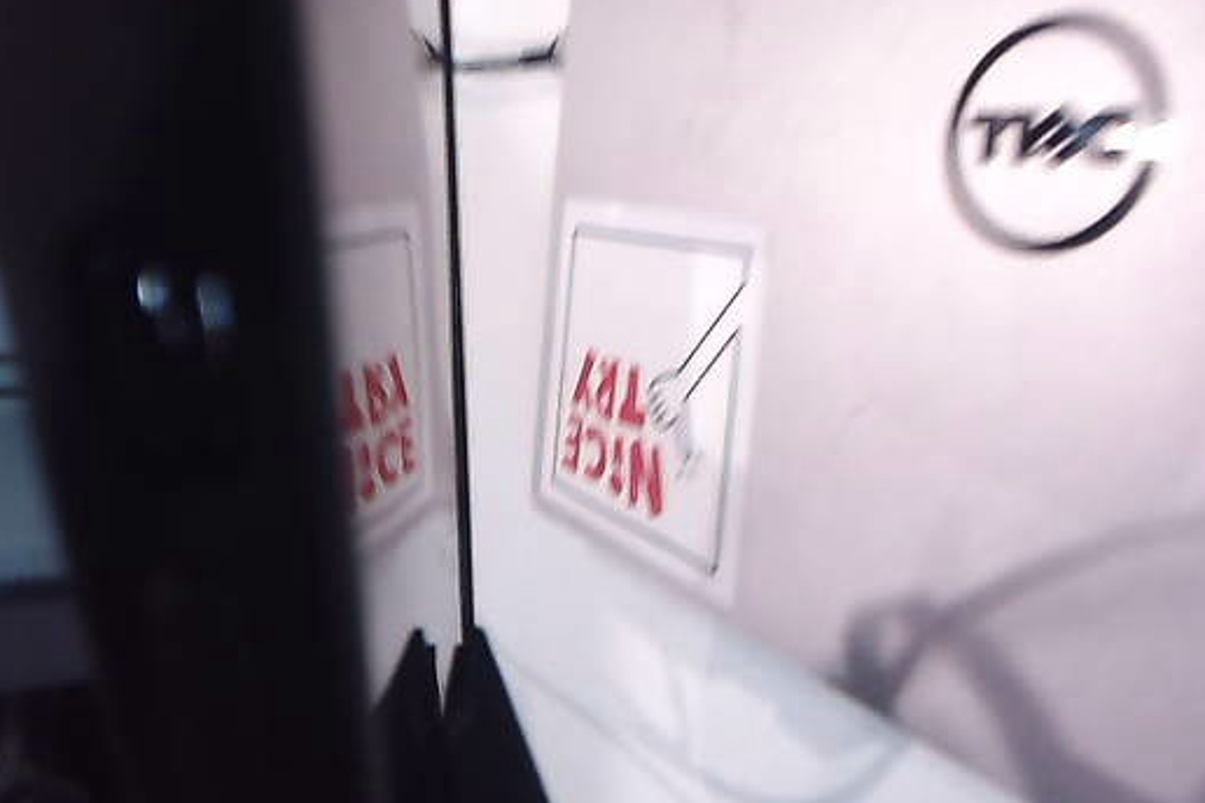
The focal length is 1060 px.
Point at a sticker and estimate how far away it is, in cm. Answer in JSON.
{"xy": [652, 348], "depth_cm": 27.9}
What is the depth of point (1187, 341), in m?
0.16
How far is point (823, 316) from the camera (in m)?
0.23
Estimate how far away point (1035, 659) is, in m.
0.18
